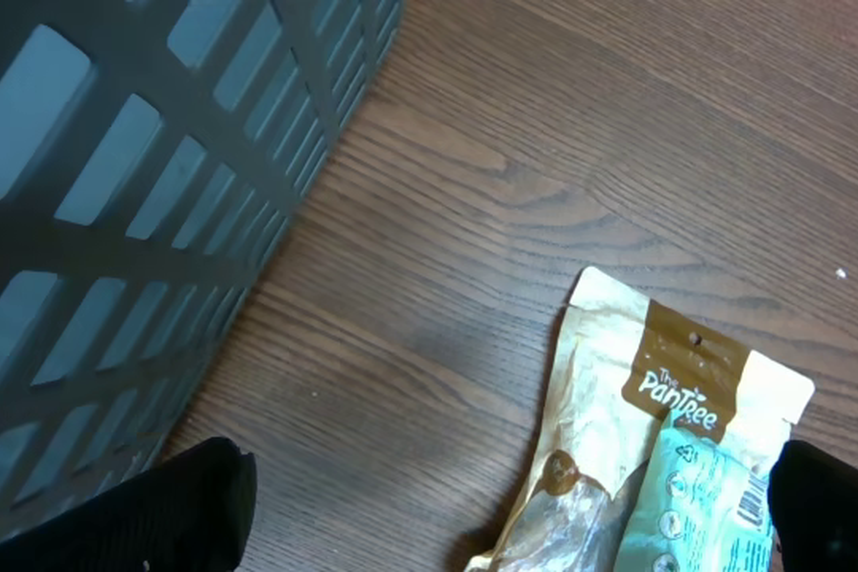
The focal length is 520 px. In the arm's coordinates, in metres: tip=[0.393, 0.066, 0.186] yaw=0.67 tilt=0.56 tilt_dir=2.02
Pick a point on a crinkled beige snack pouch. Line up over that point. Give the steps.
Crinkled beige snack pouch: at (642, 364)
Spot straight below the gripper: (446, 378)
Error right in the picture ≈ 0.105 m
Error up in the picture ≈ 0.009 m
Picture right, in the arm's axes = (cos(yaw), sin(yaw)) = (cos(0.67), sin(0.67)) = (0.784, 0.621)
Picture up, in the arm's axes = (-sin(yaw), cos(yaw)) = (-0.621, 0.784)
Move = error right * picture right + error up * picture up = 0.105 * (0.784, 0.621) + 0.009 * (-0.621, 0.784) = (0.077, 0.072) m
Target = tip + move = (0.393, 0.066) + (0.077, 0.072) = (0.470, 0.138) m
Length of the move = sqrt(0.077^2 + 0.072^2) = 0.105 m
Lined up to begin with (within 0.02 m)? 0.105 >= 0.02, so no
